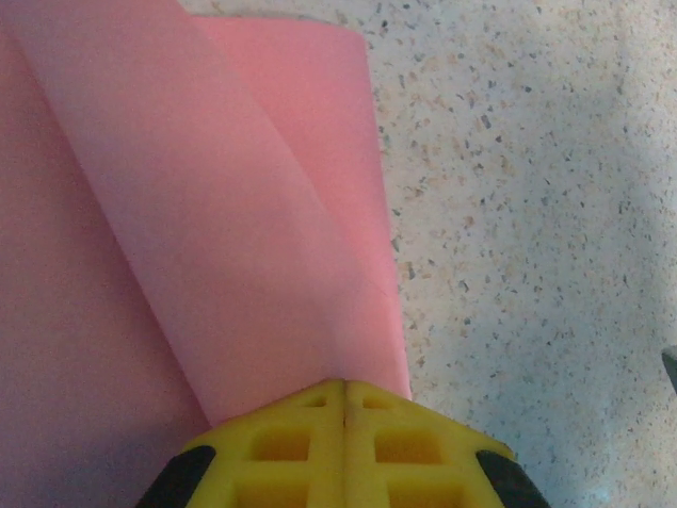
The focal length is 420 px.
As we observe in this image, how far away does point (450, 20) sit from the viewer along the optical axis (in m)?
0.120

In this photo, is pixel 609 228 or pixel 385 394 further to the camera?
pixel 609 228

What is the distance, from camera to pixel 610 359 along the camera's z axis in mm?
176

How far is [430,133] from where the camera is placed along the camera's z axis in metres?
0.115

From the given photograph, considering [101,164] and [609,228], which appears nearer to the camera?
[101,164]

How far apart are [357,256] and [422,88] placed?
0.054 meters

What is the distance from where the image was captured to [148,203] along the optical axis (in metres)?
0.066

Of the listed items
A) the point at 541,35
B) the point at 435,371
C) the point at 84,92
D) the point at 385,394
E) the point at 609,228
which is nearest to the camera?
the point at 84,92

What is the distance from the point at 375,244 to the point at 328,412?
0.039 metres

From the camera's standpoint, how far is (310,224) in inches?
3.24

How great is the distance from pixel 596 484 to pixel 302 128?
18.4cm

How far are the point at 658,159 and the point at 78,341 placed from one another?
0.841 ft

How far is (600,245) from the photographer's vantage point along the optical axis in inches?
6.76

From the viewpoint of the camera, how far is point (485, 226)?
128mm

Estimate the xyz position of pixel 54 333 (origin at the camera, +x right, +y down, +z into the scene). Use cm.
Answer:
(-4.3, 1.2, 6.2)

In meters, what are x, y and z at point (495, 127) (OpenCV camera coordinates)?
(0.050, -0.040, 0.131)

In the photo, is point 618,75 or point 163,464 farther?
point 618,75

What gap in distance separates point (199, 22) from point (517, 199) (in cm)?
10.8

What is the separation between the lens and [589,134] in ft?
0.549

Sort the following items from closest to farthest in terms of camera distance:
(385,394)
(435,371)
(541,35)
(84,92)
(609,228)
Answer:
(84,92)
(385,394)
(435,371)
(541,35)
(609,228)

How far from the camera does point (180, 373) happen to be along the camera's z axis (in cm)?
7.1

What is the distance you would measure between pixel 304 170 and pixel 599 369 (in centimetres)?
15.8

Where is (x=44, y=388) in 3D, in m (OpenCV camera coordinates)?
(-0.044, 0.020, 0.061)
